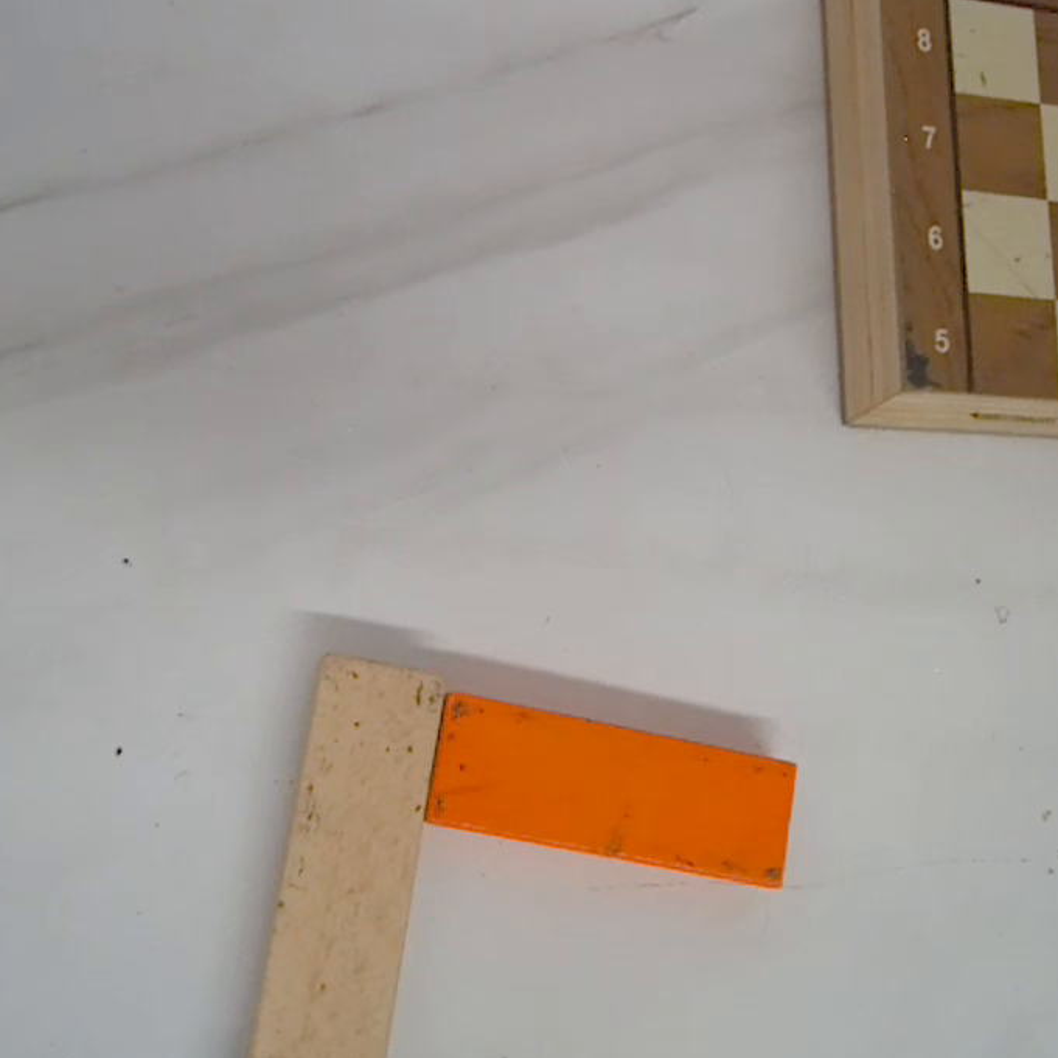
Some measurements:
What's the biggest dimension of the orange top bar seen at (x=566, y=782)? Report lengths in mm. Tell me briefly. Answer: It measures roughly 87 millimeters.
What's the distance to the orange top bar seen at (x=566, y=782) from the camera position? Report lengths in mm. Tell me briefly. Answer: Its depth is about 245 millimeters.
